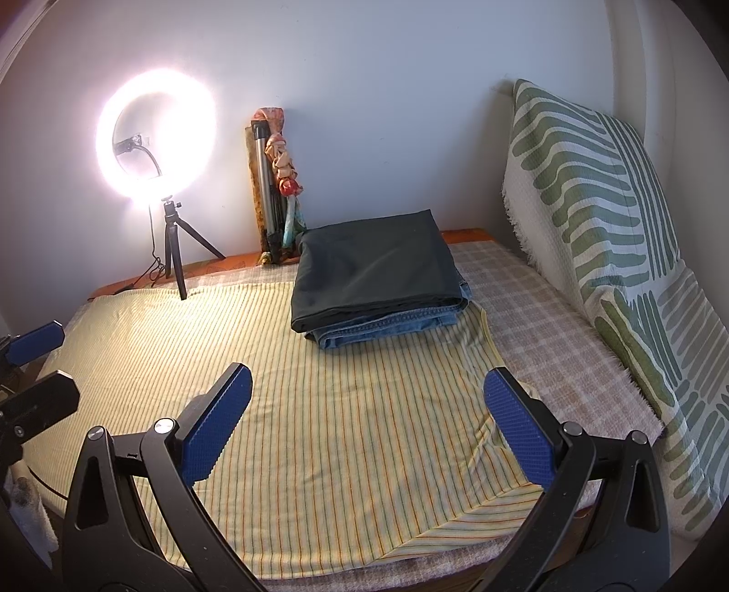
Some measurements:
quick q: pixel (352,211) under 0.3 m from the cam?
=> no
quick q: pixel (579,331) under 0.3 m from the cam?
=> no
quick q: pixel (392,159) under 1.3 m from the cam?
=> yes
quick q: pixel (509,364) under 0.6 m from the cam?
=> yes
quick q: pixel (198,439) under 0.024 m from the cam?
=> no
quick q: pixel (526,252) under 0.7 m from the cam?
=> yes
